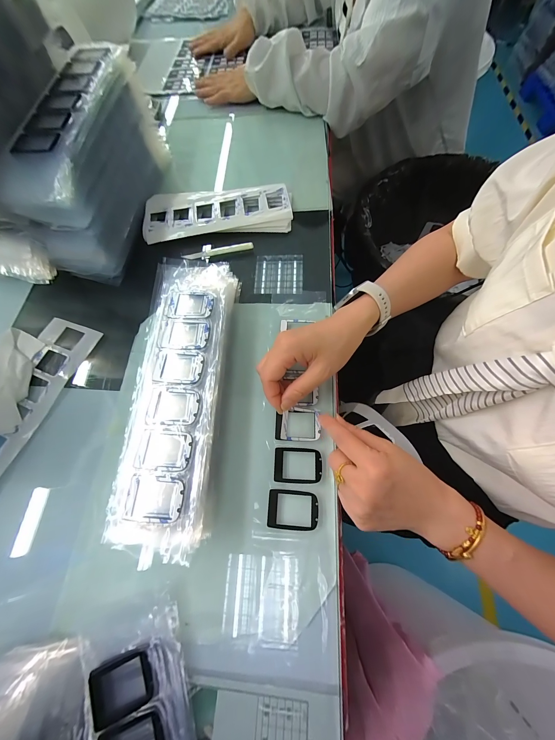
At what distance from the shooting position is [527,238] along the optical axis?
0.719ft

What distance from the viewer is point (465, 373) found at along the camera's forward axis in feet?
0.79

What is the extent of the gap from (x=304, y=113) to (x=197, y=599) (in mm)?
786

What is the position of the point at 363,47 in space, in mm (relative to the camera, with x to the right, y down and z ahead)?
(147, -547, 432)

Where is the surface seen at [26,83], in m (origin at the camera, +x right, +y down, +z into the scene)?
(-0.331, -0.378, 0.335)

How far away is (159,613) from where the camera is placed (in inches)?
9.29

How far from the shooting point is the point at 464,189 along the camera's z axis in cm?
83.2

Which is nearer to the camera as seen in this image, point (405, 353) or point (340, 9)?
point (405, 353)

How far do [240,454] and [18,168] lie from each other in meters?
0.40

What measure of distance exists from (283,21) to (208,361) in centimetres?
103.0

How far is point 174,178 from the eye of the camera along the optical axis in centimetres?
50.1

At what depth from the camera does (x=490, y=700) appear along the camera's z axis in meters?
0.58

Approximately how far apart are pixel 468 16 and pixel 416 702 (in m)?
1.15

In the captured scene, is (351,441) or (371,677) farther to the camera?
(371,677)

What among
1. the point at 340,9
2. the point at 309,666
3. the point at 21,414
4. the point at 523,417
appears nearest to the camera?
the point at 523,417

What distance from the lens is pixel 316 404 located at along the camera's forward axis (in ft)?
0.98

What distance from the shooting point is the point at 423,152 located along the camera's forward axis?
0.75 meters

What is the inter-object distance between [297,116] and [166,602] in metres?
0.79

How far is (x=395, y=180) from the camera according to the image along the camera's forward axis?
75.5 cm

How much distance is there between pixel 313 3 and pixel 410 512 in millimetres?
1253

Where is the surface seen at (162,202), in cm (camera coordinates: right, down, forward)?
(-18.9, -27.5, 41.8)

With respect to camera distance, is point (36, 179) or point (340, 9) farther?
point (340, 9)

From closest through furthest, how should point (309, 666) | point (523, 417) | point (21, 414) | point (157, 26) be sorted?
point (523, 417)
point (309, 666)
point (21, 414)
point (157, 26)
